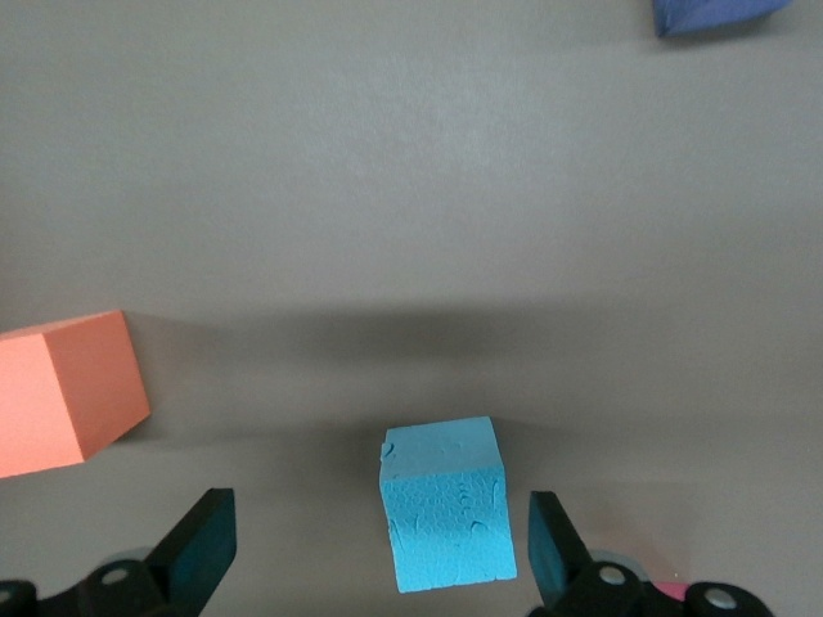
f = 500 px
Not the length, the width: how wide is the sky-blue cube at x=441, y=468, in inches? Close to 2.2 inches.
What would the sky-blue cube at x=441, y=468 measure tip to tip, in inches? Maybe 3.2 inches.
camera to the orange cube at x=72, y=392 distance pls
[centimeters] About 22.7 centimeters.
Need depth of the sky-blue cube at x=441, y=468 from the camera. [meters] It's roughly 0.231 meters from the lens.
